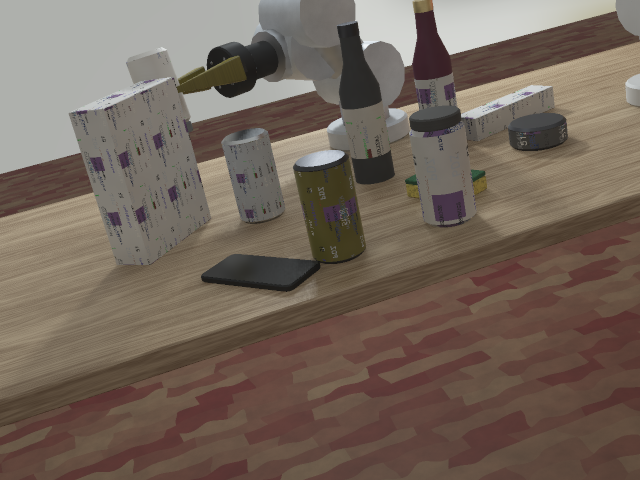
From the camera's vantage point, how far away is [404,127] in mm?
1399

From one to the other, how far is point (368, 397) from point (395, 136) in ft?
2.826

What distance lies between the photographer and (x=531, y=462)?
1.689 metres

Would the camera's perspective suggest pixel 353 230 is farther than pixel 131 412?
No

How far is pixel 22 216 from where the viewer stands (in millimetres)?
1428

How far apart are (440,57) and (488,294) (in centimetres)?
128.4

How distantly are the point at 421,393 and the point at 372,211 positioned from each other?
3.306 feet

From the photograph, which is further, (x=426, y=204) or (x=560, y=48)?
(x=560, y=48)

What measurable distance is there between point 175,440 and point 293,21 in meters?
1.177

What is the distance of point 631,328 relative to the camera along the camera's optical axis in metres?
2.084

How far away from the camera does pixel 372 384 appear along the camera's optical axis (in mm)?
2083

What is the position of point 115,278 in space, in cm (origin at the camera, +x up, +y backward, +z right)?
(-5.0, -106.1, -26.6)

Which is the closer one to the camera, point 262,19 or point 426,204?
point 426,204

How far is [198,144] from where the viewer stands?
4.931 meters

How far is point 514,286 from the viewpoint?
242.3cm

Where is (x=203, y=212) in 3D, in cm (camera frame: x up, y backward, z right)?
(4.0, -119.1, -17.0)

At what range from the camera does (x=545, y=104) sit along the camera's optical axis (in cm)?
137.6
